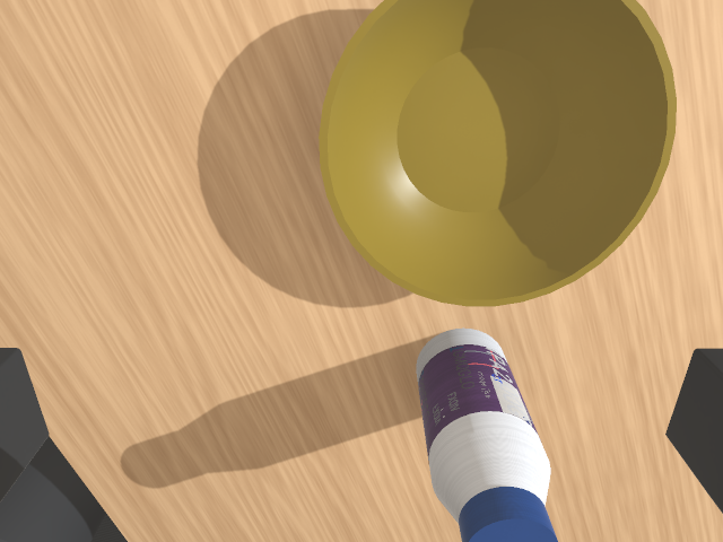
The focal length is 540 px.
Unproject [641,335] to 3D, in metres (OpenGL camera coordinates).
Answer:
(0.136, -0.031, -0.260)

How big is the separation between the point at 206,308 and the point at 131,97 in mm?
99

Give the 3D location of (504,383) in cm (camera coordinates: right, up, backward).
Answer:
(5.9, -4.7, -22.2)

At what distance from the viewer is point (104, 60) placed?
0.699ft

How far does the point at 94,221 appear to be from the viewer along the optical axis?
24.0 cm

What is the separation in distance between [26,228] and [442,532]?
27.3 centimetres

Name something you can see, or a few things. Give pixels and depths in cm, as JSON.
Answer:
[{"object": "bowl", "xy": [496, 141], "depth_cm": 22.0}, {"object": "bottle", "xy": [482, 440], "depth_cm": 19.0}]

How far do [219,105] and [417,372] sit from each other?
0.496 ft

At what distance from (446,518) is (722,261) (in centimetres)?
19.9

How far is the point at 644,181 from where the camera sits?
19.6 cm

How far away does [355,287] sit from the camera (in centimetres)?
25.2

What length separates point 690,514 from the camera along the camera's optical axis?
1.004 ft

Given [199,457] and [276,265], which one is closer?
[276,265]

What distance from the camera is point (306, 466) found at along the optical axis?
296mm

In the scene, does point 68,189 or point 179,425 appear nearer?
point 68,189

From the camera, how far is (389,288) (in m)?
0.252

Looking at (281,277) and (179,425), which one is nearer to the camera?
(281,277)

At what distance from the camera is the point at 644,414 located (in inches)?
10.97
